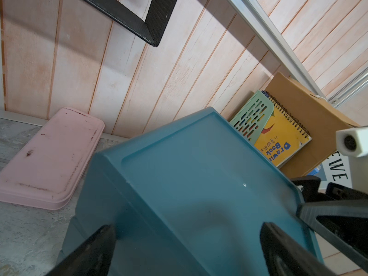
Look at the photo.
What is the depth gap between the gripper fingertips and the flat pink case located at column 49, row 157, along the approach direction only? 15.2 centimetres more.
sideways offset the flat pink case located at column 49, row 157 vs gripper 22.5 centimetres to the left, roughly.
